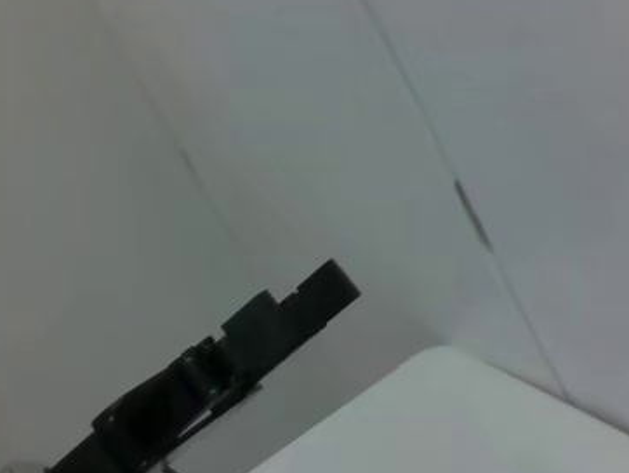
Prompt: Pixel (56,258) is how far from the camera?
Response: 43.0 inches

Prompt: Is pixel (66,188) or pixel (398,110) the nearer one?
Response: pixel (398,110)

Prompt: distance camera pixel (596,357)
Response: 22.1 inches

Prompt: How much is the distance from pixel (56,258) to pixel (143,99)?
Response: 7.3 inches

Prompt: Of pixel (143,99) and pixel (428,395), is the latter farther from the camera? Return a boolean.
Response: false

